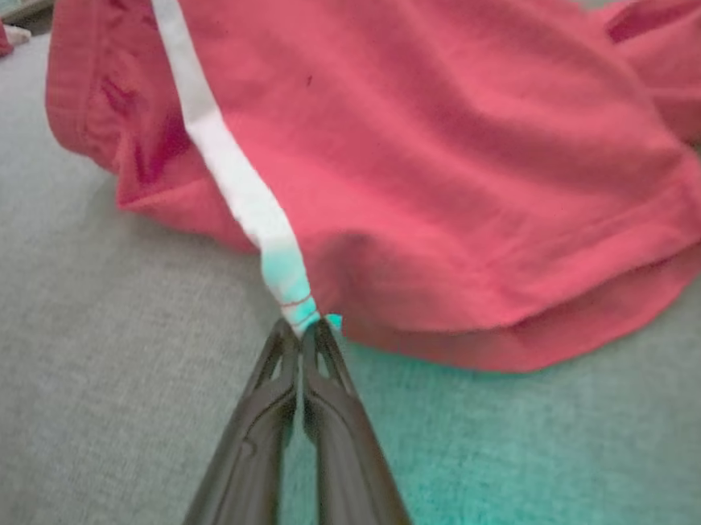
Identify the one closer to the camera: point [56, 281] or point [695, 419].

point [695, 419]

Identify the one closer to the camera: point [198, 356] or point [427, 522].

point [427, 522]

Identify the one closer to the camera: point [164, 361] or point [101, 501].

point [101, 501]

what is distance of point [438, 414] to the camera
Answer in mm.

108 mm

